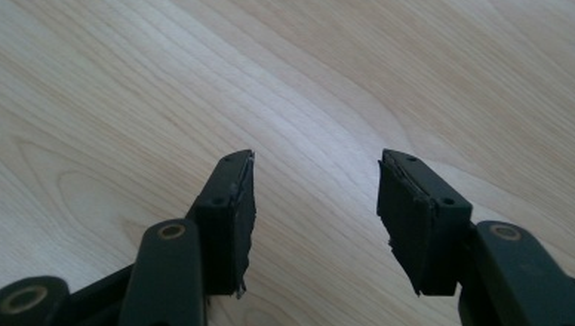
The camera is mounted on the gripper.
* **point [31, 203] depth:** 17 centimetres
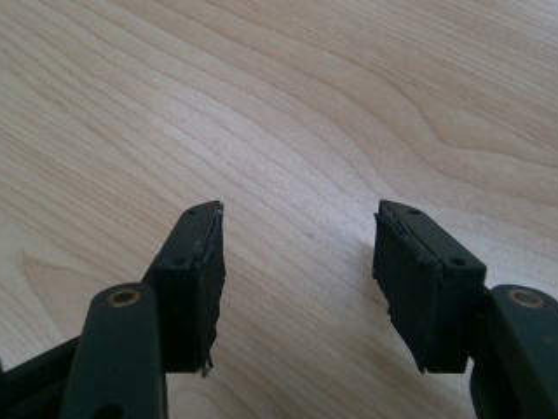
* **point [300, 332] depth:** 12 centimetres
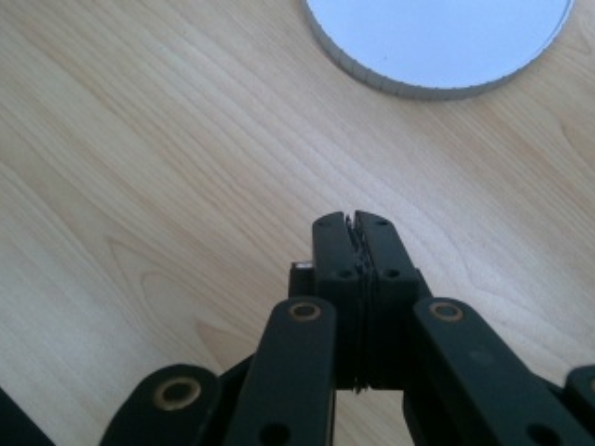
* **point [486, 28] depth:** 23 centimetres
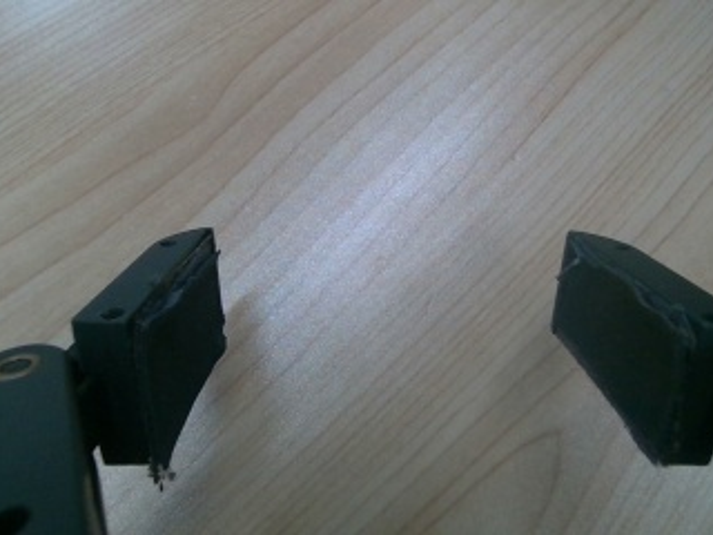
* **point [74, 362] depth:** 7 centimetres
